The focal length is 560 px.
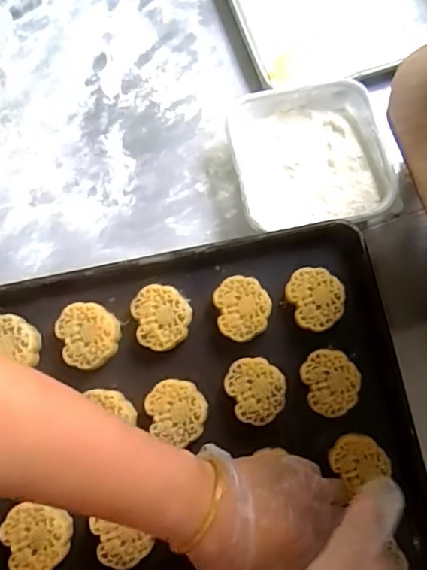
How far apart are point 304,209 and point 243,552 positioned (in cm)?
33.0

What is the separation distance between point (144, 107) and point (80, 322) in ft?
0.897

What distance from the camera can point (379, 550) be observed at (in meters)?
0.350

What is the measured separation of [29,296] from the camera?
21.71 inches

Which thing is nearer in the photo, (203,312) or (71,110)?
(203,312)

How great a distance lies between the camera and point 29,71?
0.671 metres

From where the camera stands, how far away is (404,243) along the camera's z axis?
0.587 meters

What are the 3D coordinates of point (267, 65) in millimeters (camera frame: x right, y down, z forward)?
(63, -252, 626)

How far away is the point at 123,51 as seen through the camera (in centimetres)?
66.7

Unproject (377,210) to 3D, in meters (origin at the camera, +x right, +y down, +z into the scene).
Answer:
(0.168, -0.077, 0.551)

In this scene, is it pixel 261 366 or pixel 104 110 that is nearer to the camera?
pixel 261 366

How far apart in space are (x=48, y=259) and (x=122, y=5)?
1.055 feet

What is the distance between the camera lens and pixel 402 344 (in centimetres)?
59.0

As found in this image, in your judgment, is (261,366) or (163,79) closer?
(261,366)

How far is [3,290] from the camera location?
1.783 ft

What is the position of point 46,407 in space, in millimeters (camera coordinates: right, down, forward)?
(-98, 73, 357)

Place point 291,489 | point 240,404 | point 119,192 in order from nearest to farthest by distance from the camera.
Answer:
point 291,489 < point 240,404 < point 119,192

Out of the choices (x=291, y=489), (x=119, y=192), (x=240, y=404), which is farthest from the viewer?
(x=119, y=192)

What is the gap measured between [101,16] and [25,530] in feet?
1.843

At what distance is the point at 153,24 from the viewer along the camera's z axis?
0.672 m

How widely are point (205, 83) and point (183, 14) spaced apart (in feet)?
0.302

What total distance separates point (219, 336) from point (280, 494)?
0.165 m

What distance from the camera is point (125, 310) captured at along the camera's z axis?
0.559 m
